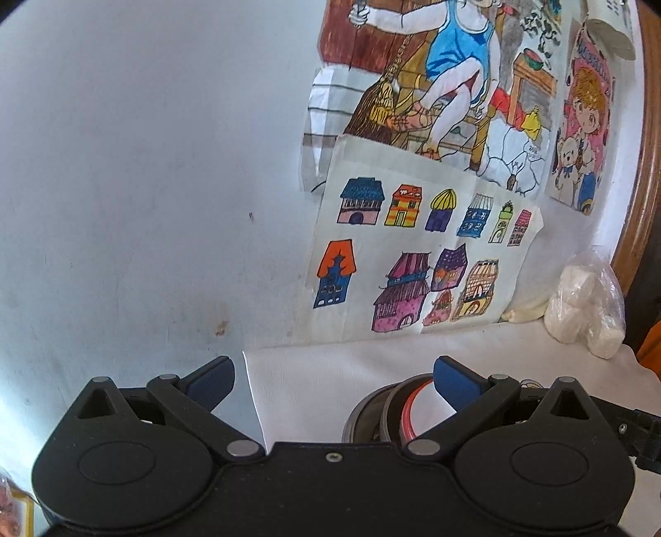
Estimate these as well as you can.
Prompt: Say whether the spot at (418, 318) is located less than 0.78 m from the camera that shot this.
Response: yes

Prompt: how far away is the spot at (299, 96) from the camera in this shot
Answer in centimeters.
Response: about 22.6 cm

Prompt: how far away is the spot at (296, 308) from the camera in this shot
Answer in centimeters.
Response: about 32.8 cm

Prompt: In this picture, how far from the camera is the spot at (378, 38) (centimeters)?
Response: about 21.1 cm

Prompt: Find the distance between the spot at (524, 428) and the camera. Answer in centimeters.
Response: about 5.9 cm

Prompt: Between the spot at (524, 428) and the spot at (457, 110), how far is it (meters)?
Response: about 0.326 m

